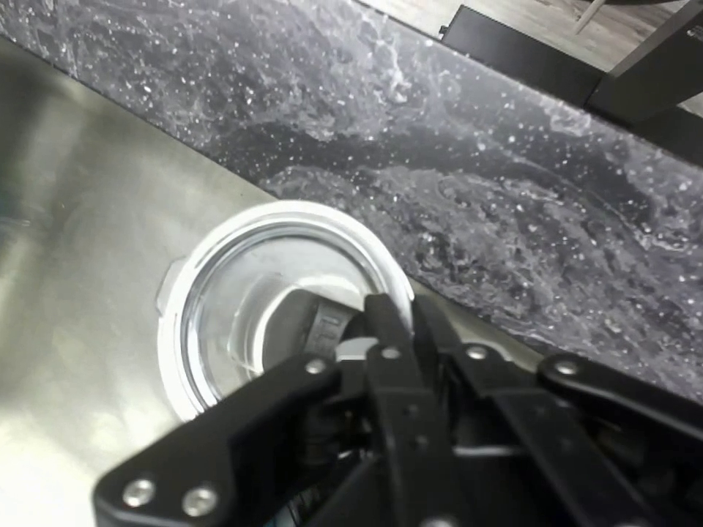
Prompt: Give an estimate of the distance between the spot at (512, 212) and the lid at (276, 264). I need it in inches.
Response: 4 in

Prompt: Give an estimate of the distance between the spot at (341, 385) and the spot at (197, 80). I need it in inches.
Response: 6 in

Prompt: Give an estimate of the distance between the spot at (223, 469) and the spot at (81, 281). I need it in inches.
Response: 15 in

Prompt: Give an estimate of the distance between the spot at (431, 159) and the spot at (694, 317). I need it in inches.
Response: 4 in

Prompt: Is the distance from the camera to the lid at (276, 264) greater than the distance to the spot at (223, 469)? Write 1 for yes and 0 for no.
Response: 1

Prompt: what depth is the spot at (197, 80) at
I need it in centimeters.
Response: 23 cm

